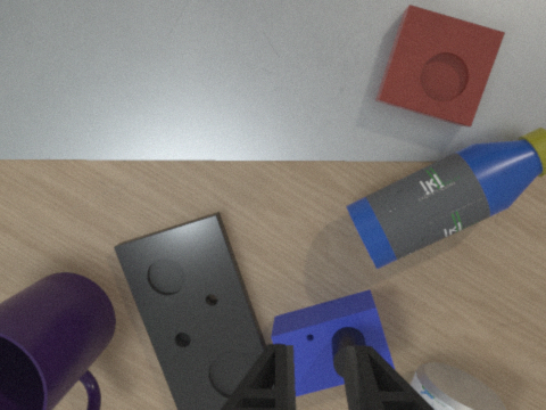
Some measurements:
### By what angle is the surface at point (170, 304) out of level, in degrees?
0 deg

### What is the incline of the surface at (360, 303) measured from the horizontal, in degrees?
90 deg

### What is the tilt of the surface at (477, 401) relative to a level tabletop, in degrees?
90 deg

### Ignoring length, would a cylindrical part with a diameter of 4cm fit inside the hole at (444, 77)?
No

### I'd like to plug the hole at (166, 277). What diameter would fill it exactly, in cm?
3cm

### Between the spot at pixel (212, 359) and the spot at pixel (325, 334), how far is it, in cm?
10cm

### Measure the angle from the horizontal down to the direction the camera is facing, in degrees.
79 deg

